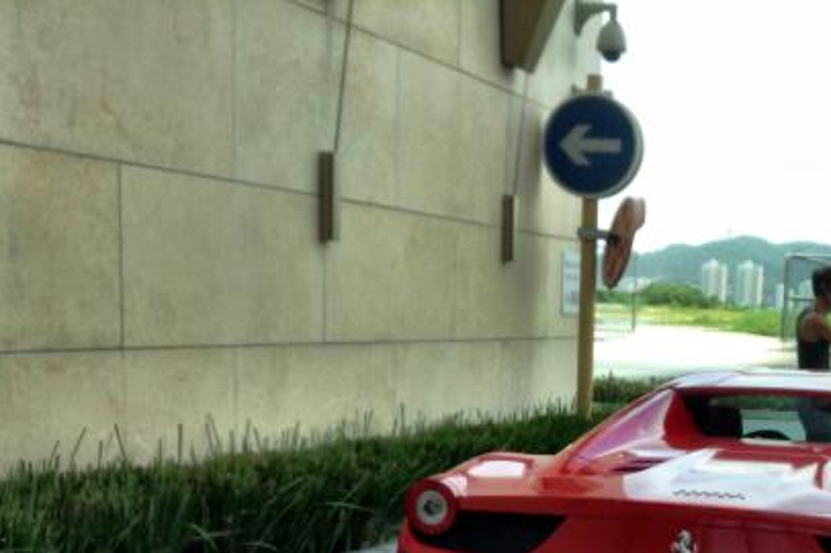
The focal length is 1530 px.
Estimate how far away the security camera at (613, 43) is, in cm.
1249.2
